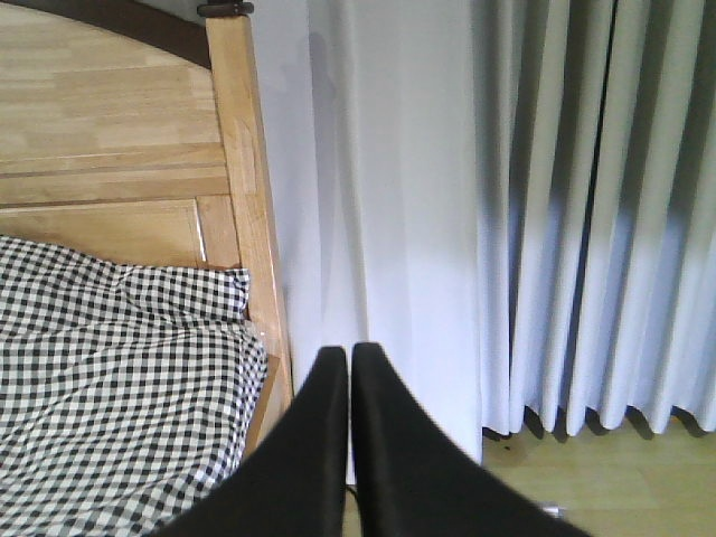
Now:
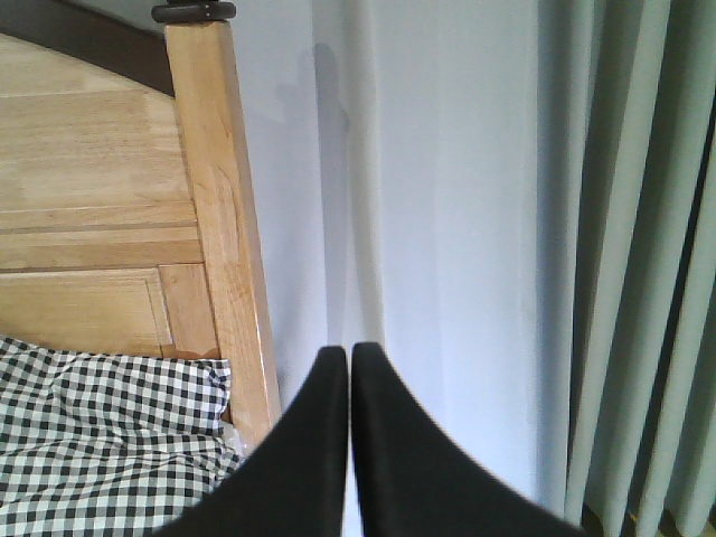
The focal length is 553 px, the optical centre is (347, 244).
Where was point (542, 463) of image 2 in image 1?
[488, 365]
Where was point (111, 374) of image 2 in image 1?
[161, 278]
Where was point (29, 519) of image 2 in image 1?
[115, 359]
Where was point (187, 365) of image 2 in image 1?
[217, 273]
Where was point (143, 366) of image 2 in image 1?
[185, 273]
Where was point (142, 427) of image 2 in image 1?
[186, 315]
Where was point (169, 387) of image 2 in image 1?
[204, 288]
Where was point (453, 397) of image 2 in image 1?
[416, 303]
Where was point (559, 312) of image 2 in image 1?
[498, 241]
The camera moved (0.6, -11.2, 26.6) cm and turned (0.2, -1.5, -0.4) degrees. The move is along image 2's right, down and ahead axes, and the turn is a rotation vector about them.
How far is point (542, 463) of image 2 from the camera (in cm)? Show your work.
In image 1: (488, 365)
Lens distortion: small
With the camera's turn undone = (488, 365) rotated by (-0.2, 1.5, 0.4) degrees = (503, 369)
Shift in y = 369 - 463 = -94 px
Pixels from centre = 369 - 244 = 125 px
Depth = (focal length × move down - pixels from centre × move ahead) / shift = (553 × (-11.2) - 125 × 26.6) / (-94) = (-6193.6 - 3325) / (-94) = -9518.6 / (-94) = 101.3 cm
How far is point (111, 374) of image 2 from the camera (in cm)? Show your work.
In image 1: (161, 278)
Lens distortion: small
With the camera's turn undone = (161, 278) rotated by (-0.2, 1.5, 0.4) degrees = (177, 278)
Shift in y = 278 - 374 = -96 px
Pixels from centre = 278 - 244 = 34 px
Depth = (focal length × move down - pixels from centre × move ahead) / shift = (553 × (-11.2) - 34 × 26.6) / (-96) = (-6193.6 - 904.4) / (-96) = -7098 / (-96) = 73.9 cm
